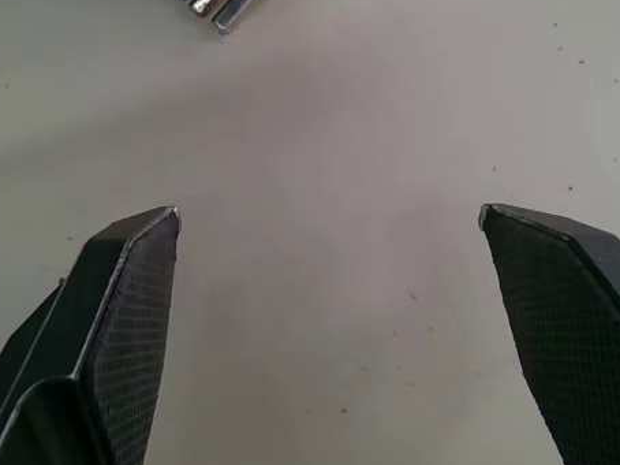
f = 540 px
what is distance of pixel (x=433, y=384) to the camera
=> About 4.6 in.
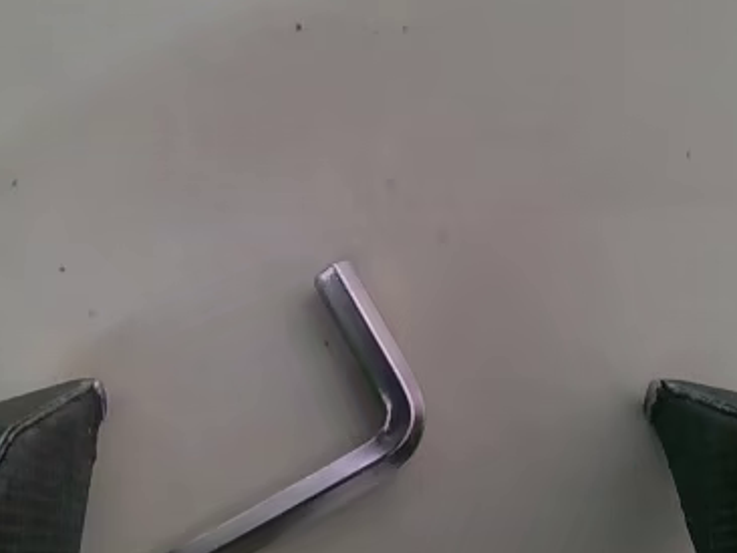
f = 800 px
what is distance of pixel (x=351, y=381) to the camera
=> About 4.1 in.
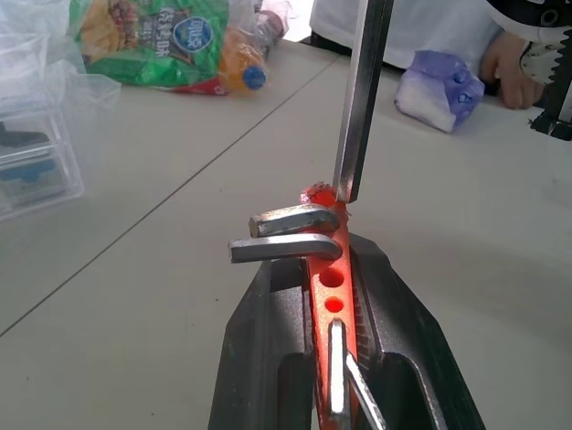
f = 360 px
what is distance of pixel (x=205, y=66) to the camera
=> About 18.0 in.
